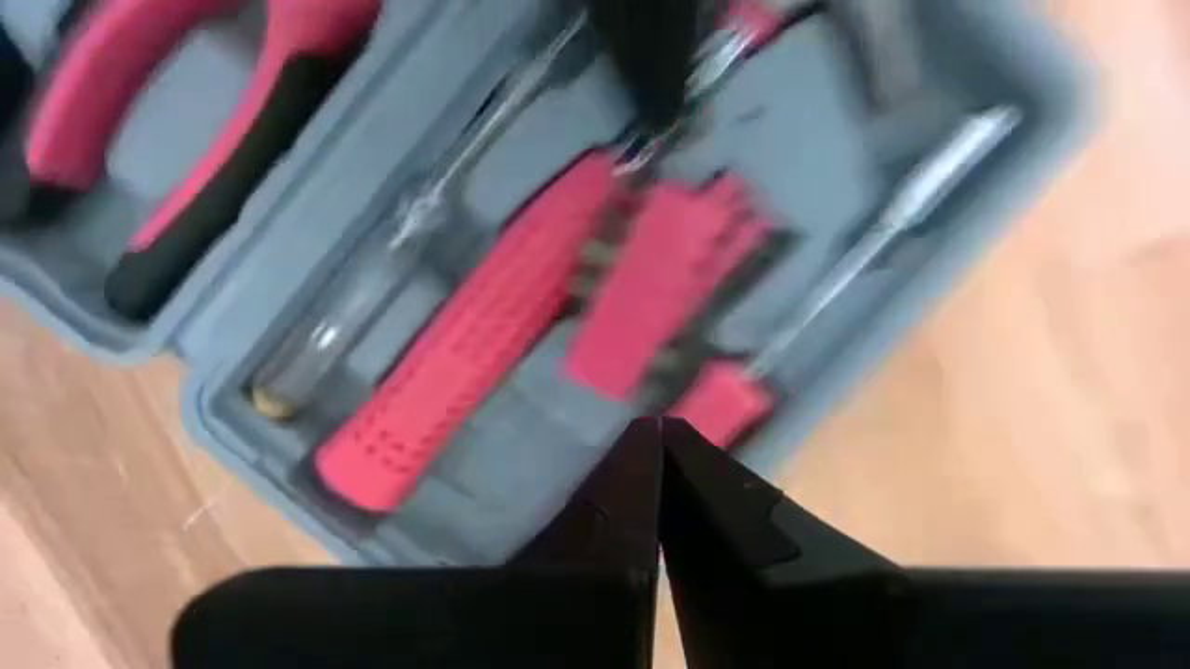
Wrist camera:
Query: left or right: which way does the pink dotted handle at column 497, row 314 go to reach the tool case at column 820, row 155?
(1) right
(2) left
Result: (1) right
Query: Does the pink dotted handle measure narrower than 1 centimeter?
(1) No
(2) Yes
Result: (1) No
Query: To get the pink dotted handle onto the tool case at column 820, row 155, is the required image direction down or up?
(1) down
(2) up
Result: (2) up
